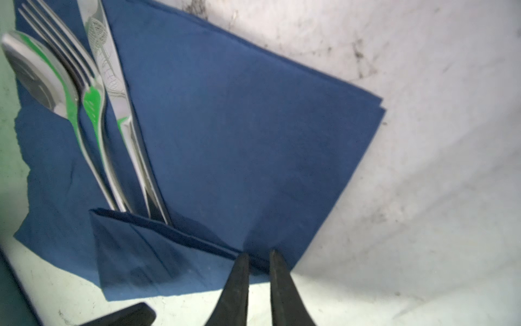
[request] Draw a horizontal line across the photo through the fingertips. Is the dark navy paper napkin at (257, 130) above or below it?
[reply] above
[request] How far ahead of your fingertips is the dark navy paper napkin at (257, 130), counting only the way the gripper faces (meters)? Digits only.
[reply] 0.017
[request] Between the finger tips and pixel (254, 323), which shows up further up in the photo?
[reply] the finger tips
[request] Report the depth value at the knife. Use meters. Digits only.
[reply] 0.098
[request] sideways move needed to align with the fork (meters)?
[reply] left: 0.101
